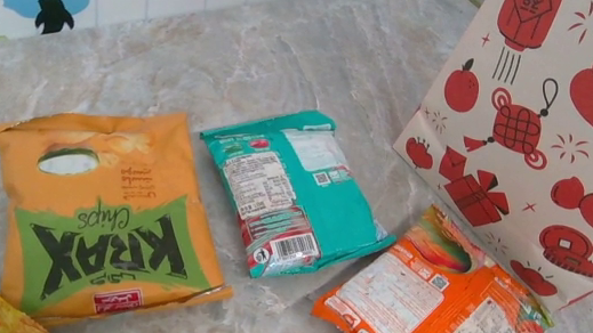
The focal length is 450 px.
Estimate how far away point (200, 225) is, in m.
0.352
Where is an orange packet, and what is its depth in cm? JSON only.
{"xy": [432, 299], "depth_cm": 33.6}
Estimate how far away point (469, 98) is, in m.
0.353
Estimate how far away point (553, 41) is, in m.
0.277
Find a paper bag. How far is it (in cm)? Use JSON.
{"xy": [506, 133], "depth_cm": 33.1}
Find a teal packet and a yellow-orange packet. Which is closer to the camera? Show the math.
Teal packet: pixel (303, 212), depth ≈ 36.0 cm
Yellow-orange packet: pixel (110, 233), depth ≈ 32.4 cm
Comparison: 32.4 < 36.0
Answer: yellow-orange packet
